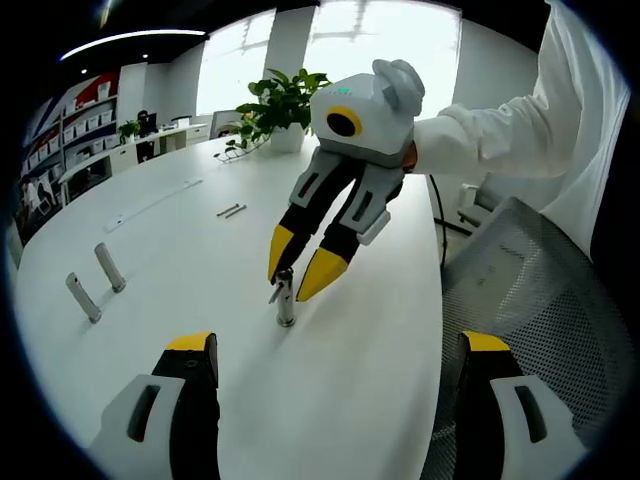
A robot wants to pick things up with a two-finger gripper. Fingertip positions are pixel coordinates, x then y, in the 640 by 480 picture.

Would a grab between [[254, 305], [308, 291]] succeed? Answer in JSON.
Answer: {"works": true}

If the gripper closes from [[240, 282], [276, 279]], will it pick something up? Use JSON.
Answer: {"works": false, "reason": "misses"}

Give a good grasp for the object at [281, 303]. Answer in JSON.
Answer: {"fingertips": [[262, 313], [301, 286]]}

